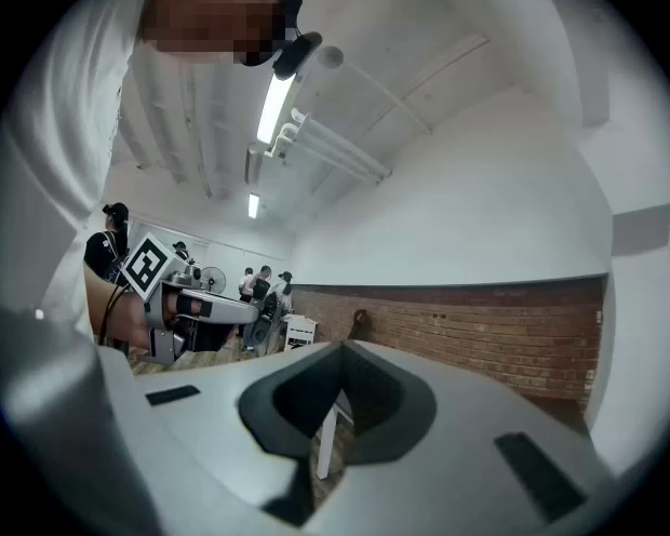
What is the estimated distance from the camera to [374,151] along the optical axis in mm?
1870

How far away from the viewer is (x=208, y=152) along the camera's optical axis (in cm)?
229.9

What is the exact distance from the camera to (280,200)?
341.5cm

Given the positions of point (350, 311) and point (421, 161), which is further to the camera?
point (350, 311)

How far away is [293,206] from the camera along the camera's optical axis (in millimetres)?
3620

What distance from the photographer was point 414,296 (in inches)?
52.97

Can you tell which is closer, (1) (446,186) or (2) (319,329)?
(1) (446,186)

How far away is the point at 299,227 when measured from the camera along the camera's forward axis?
457.4 cm

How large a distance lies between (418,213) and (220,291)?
4.658 m

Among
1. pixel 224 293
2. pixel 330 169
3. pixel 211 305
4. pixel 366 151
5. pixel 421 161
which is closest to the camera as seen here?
pixel 211 305

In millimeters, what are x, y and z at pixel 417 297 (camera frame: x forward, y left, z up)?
(1317, -719, -265)

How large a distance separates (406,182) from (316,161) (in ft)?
4.839

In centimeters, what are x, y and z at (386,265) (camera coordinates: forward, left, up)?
(155.2, -50.4, 2.5)

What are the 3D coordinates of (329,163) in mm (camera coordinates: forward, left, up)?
(2233, 103, 1596)

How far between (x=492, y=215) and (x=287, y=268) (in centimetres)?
487.6

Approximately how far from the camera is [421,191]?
132.2cm

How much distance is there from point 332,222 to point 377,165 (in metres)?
1.399

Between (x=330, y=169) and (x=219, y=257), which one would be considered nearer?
(x=330, y=169)

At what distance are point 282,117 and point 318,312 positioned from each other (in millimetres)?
2950

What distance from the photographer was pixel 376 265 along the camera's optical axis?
5.477ft

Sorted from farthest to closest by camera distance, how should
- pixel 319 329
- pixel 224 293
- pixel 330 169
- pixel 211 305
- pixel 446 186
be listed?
1. pixel 224 293
2. pixel 319 329
3. pixel 330 169
4. pixel 446 186
5. pixel 211 305

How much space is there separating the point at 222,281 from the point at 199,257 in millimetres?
1022

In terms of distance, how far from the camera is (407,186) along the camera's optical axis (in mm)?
1495
